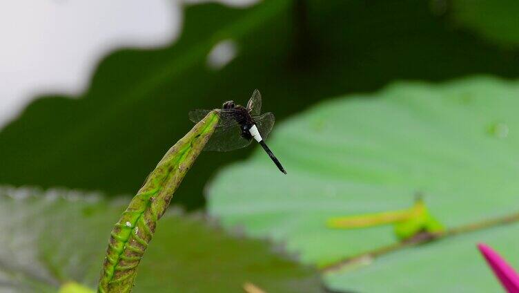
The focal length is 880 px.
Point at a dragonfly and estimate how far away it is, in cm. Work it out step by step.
Position in the image: (240, 126)
Edge pixels: (189, 117), (270, 132)
Apparent size = √((270 - 189)² + (132 - 117)²) = 82 px
True size ≈ 4.2 cm
Distance from the camera = focal length · true size / apparent size = 880 · 4.2 / 82 = 45.1 cm
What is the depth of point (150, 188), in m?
0.408
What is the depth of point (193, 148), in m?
0.404
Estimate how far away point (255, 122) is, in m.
0.459
